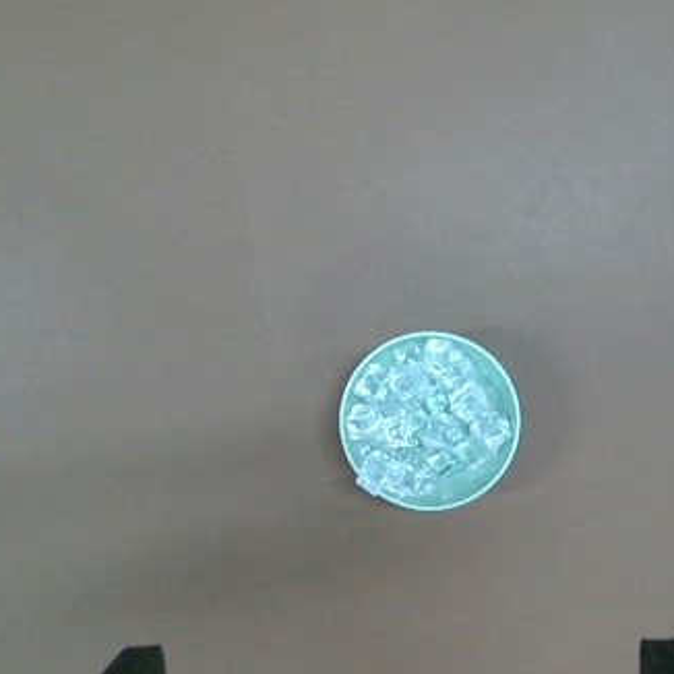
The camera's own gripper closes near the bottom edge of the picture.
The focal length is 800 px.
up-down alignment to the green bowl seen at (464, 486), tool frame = 0.084 meters down
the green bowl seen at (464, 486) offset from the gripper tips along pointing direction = 0.439 meters
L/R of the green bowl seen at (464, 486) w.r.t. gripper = right
